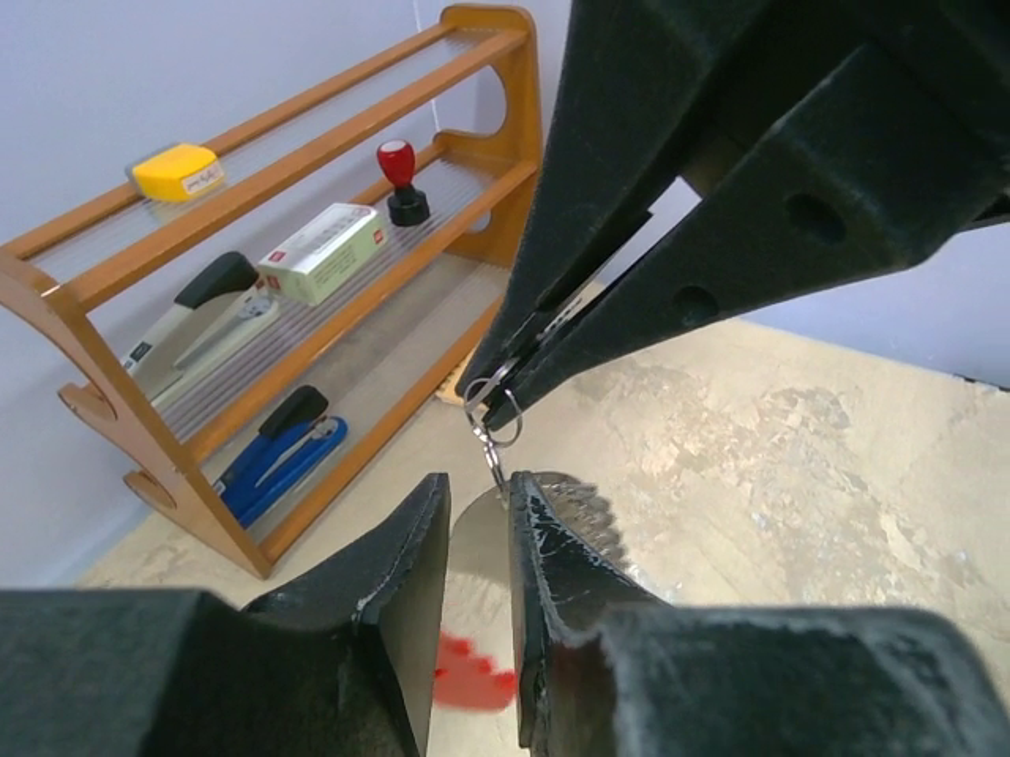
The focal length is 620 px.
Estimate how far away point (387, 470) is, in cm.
59.2
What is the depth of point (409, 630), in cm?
8.5
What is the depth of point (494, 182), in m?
0.68
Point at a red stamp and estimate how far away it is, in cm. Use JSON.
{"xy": [398, 174], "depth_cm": 58.6}
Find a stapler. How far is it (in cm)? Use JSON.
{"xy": [205, 316], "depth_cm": 47.6}
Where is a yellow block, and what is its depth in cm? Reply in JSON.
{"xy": [174, 169], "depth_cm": 38.5}
